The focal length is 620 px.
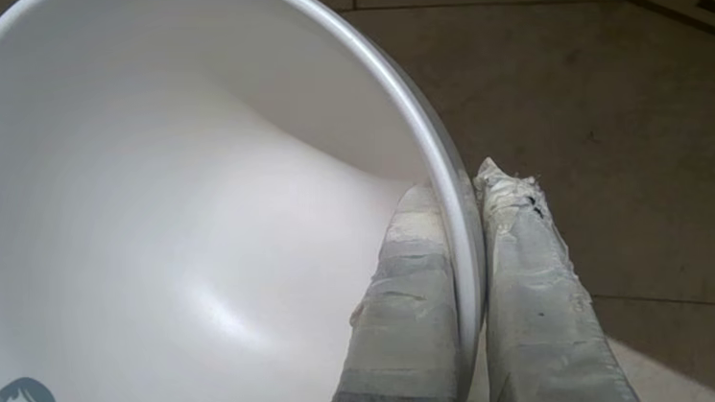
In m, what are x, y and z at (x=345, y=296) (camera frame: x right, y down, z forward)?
(-0.003, 0.025, 0.161)

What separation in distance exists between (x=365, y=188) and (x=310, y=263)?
26 millimetres

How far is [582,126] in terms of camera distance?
689 millimetres

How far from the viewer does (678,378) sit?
0.65 m

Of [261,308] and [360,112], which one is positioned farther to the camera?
[261,308]

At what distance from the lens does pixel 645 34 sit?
66.9cm

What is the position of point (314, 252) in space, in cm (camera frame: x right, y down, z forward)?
(-1.1, 1.4, 16.3)

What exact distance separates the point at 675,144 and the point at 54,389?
66.8cm

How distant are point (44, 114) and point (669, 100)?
0.67m

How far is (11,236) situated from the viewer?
0.482 ft

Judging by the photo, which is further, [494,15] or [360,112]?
[494,15]

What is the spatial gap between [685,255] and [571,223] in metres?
0.13

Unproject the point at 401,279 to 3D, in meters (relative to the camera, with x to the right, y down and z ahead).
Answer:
(0.007, 0.012, 0.097)

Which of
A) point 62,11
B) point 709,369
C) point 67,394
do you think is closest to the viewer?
point 62,11

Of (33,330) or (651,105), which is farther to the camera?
(651,105)

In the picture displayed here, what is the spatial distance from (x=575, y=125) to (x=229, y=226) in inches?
23.72

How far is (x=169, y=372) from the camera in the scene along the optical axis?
160mm

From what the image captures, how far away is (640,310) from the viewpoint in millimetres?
662

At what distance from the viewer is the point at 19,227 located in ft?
0.49

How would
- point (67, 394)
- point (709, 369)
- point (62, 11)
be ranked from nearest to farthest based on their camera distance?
point (62, 11) → point (67, 394) → point (709, 369)

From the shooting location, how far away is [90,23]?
12.6 centimetres

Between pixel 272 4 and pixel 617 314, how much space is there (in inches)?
25.64

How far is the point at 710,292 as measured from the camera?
63.9 cm
